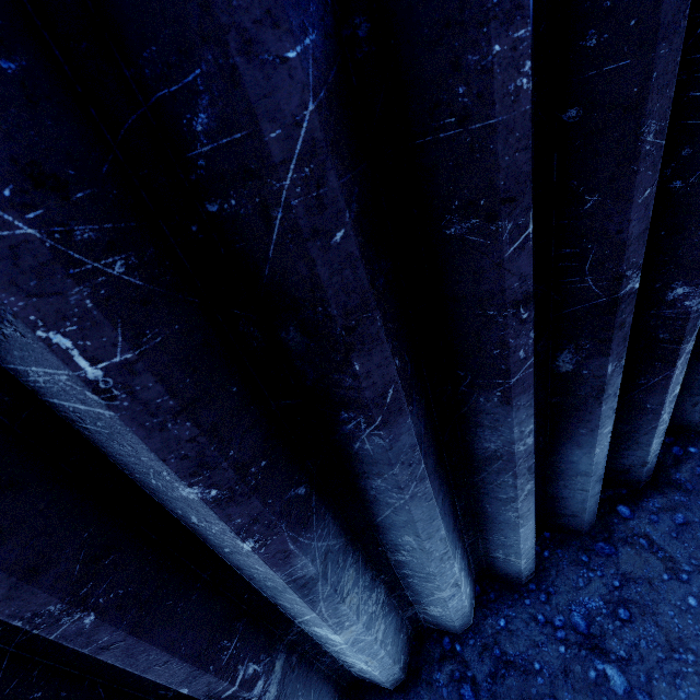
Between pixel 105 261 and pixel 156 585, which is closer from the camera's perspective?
pixel 105 261

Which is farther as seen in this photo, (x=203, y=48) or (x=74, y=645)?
(x=74, y=645)

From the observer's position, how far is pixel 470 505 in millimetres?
1788

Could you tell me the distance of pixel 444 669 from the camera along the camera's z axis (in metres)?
2.04

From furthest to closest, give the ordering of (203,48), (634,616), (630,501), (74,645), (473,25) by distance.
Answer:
(630,501) > (634,616) > (74,645) > (473,25) > (203,48)

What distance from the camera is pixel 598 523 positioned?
229 centimetres

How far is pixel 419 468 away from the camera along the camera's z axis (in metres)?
1.22

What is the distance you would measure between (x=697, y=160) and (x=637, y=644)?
2.32m

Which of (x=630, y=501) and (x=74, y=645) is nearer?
(x=74, y=645)

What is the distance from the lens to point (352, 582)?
1.48m

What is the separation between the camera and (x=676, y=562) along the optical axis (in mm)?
2002

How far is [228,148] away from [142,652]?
140 centimetres

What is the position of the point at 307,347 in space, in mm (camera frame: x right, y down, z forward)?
(-110, -7, 916)

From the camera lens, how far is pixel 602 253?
3.90 feet

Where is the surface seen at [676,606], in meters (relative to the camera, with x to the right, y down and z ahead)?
(1.76, 1.38, 1.88)

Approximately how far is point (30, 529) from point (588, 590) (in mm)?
2690

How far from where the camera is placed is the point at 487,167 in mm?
835

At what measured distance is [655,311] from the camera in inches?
62.2

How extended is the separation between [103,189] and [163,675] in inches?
57.2

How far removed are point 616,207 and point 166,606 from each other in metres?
1.89

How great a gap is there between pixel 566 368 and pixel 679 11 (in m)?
1.12

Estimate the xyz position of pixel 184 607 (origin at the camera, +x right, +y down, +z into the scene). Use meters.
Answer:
(-0.55, 0.85, 1.16)

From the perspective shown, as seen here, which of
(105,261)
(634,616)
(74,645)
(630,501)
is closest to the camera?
(105,261)
